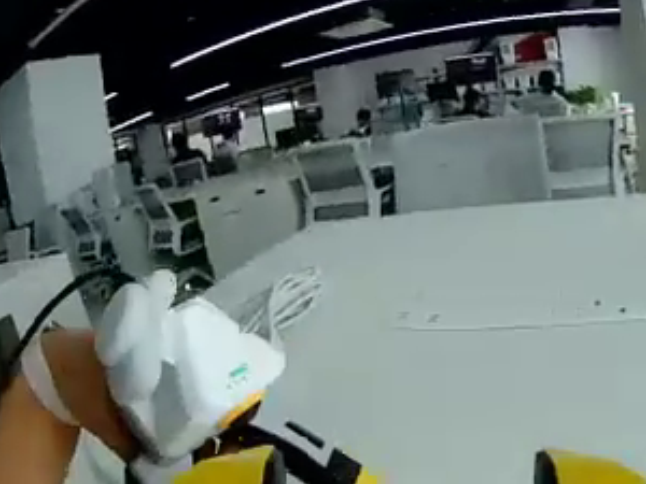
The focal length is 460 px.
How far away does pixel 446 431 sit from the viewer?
0.331m

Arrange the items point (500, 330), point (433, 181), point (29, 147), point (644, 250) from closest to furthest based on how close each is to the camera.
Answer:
point (500, 330)
point (644, 250)
point (433, 181)
point (29, 147)

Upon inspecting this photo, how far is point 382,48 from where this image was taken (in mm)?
4972

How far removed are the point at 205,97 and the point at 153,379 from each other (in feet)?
18.347

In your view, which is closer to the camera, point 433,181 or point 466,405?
point 466,405

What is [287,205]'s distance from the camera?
289.6 centimetres

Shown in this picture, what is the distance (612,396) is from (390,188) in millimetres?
2450

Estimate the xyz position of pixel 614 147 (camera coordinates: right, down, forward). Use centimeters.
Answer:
(143.5, -49.9, 189.5)

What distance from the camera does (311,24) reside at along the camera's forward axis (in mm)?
4810

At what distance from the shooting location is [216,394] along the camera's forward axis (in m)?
0.174

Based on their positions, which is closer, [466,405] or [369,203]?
[466,405]

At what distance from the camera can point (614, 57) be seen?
4122mm

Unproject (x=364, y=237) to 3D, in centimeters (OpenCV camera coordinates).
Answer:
(9.1, -1.0, 98.3)

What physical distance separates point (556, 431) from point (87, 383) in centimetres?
32.1

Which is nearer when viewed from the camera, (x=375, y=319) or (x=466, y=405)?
(x=466, y=405)

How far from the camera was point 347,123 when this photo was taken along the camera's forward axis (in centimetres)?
511.6

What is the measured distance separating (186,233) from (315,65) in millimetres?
2660

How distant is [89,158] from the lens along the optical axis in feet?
14.271

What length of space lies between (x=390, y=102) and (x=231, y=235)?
2.639 meters

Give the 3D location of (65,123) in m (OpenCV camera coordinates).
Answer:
(-2.765, -1.234, 4.128)

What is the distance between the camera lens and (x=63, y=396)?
21.9 centimetres

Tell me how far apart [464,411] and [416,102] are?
4.684 metres

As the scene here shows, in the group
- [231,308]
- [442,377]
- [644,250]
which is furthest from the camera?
[231,308]
